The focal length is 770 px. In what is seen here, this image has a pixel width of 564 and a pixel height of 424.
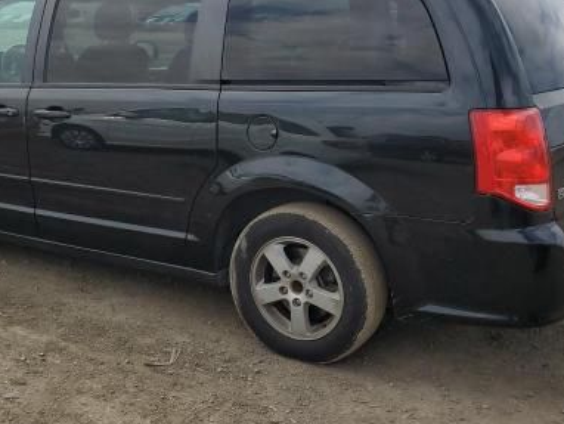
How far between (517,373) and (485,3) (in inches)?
65.3

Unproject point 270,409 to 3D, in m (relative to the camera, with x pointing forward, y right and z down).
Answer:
(3.20, -0.05, 0.80)

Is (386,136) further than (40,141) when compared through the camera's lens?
No

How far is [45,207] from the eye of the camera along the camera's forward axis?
164 inches

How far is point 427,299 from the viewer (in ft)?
10.7

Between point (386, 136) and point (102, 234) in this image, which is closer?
point (386, 136)

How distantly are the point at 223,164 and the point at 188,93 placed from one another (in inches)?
15.4

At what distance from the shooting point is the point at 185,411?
316cm

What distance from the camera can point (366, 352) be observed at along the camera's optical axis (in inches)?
146

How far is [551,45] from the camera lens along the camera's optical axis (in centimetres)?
343

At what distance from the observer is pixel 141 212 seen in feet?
12.6

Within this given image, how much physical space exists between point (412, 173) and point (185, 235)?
1.20m

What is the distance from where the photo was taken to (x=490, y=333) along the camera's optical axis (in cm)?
401

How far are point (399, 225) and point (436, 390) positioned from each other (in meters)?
0.77

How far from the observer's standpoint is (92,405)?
3.17 m

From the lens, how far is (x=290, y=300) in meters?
3.51

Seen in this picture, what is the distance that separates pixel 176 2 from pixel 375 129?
4.13ft

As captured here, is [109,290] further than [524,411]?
Yes

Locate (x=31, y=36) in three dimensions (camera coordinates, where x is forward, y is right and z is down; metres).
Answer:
(4.15, -1.39, -0.97)

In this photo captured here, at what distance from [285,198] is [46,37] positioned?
5.54ft

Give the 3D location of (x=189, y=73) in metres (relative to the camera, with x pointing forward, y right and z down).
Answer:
(3.63, -0.44, -0.66)
